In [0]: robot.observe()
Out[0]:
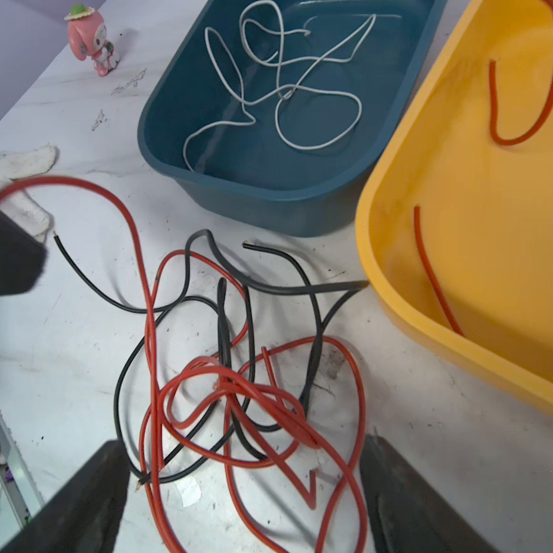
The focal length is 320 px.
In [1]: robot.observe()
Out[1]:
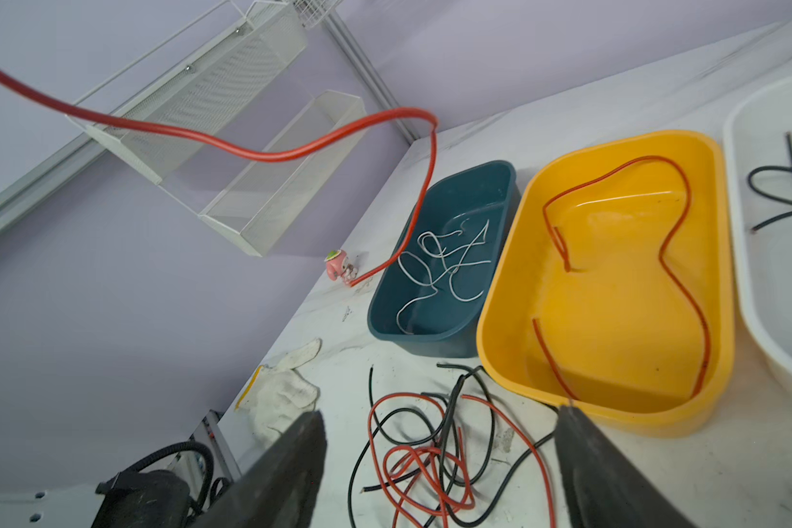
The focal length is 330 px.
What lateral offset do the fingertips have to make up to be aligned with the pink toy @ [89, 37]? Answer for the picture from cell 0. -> Left 15.8 cm
